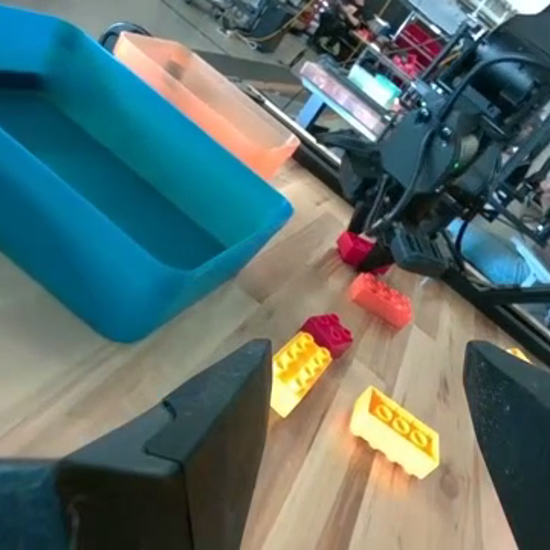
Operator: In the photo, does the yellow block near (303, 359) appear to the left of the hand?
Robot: Yep
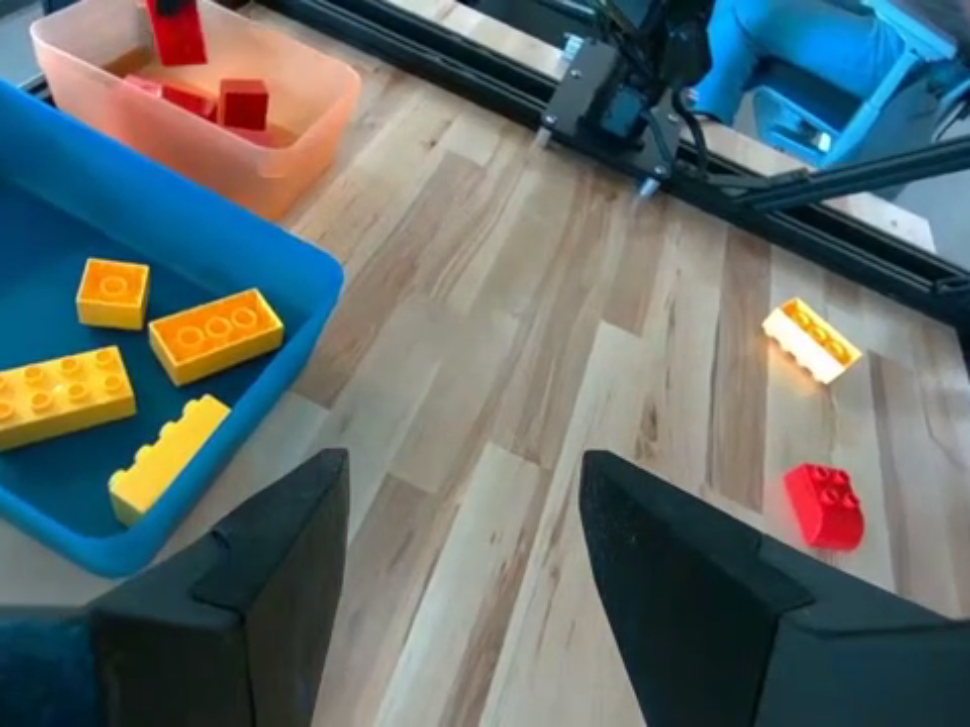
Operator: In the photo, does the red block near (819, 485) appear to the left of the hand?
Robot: Nope
